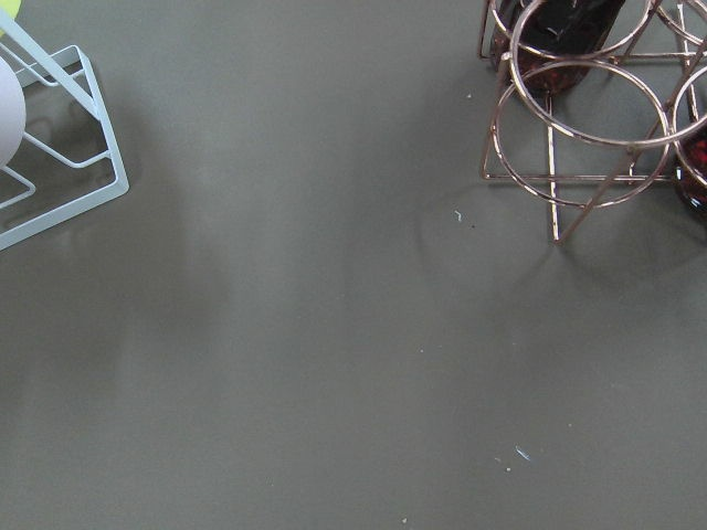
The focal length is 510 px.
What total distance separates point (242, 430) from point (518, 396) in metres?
0.16

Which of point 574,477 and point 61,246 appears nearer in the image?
point 574,477

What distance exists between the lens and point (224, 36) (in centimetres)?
38.7

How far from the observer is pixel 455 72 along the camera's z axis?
352 millimetres

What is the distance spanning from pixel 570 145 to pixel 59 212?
13.46 inches

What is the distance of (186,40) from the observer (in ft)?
1.28

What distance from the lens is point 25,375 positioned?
329mm

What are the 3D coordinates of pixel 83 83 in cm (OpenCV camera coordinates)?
(-20.5, -14.0, 38.7)

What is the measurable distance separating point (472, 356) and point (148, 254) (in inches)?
8.61

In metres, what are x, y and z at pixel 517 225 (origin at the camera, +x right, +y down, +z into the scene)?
(0.100, -0.026, 0.315)

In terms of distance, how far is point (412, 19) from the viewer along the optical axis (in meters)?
0.37

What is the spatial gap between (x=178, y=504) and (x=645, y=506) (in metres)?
0.25

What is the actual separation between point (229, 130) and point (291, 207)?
0.252ft

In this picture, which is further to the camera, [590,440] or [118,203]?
[118,203]

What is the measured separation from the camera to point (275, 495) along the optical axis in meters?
0.29

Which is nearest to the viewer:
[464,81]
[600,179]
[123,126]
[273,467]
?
[273,467]

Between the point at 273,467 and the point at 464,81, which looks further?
the point at 464,81

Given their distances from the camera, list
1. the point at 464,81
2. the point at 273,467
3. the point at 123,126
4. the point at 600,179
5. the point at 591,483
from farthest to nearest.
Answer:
the point at 123,126
the point at 464,81
the point at 600,179
the point at 273,467
the point at 591,483

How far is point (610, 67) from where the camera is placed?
274mm

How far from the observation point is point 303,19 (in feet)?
1.25

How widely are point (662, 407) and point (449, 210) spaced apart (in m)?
0.16

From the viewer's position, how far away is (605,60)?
1.116ft

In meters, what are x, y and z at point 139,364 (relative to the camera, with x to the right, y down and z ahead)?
(-0.134, 0.061, 0.322)
